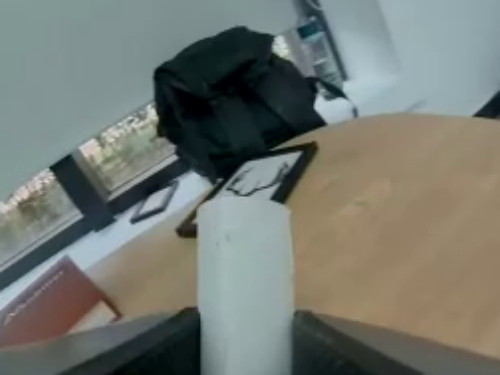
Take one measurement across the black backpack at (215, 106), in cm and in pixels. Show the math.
True size ~ 36.3 cm
Edge pixels: (163, 134), (293, 65)
Size in pixels = sqrt((293 - 163)**2 + (134 - 65)**2) = 147 px
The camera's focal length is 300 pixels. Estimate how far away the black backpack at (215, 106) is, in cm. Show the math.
Distance = focal length * true size / size in pixels = 300 * 36.3 / 147 = 74.1 cm
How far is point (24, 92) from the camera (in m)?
0.64
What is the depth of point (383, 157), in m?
0.34
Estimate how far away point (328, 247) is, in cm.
26.5
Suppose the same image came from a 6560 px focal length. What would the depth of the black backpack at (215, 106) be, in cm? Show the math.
Distance = focal length * true size / size in pixels = 6560 * 36.3 / 147 = 1619.9 cm
